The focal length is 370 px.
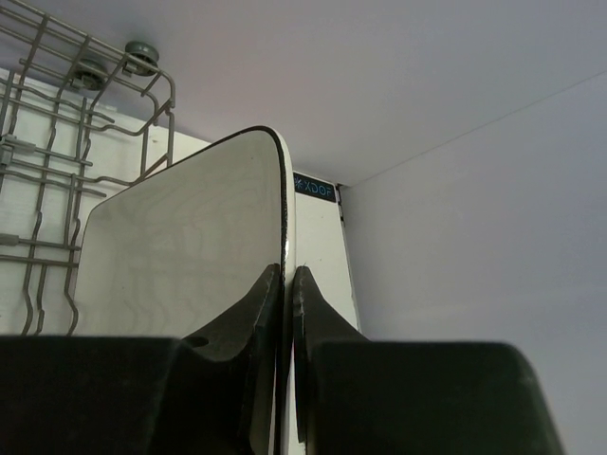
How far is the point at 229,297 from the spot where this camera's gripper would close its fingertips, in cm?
4.7

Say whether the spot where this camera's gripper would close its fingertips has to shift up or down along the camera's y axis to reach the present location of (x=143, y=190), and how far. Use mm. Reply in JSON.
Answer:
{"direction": "up", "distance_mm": 45}

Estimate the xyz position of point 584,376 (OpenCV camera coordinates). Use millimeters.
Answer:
(322, 165, 421)

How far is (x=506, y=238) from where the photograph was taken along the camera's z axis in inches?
19.43

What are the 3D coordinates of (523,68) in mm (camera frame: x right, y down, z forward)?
(252, -189, 422)

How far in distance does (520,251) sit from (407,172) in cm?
20.9

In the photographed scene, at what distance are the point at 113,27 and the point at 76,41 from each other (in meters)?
0.033

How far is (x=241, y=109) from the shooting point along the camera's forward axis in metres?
0.437

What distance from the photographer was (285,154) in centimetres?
14.9

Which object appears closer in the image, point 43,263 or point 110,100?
point 43,263

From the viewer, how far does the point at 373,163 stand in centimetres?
60.6

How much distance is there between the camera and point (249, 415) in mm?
64

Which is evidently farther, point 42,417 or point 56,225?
point 56,225

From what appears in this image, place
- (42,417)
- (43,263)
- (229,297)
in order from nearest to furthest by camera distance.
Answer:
(42,417) → (229,297) → (43,263)

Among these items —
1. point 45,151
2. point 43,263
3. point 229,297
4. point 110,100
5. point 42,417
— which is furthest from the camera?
point 110,100

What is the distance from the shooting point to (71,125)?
35.4cm

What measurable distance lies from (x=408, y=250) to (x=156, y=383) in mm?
586

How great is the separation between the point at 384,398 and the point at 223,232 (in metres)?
0.169

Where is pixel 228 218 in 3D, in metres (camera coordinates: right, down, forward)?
(-0.039, -0.007, 0.190)

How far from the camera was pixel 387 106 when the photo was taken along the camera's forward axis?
0.466 metres

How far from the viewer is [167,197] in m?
0.229

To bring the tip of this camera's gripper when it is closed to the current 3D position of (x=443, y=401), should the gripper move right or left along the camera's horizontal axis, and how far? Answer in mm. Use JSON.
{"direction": "right", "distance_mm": 18}

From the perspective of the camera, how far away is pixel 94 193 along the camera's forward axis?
1.138 ft

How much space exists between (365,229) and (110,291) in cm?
46.0

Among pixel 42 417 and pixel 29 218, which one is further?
pixel 29 218

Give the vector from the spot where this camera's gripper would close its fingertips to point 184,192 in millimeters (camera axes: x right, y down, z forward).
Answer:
(-64, -40, 68)

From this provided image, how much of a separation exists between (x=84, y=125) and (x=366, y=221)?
445 mm
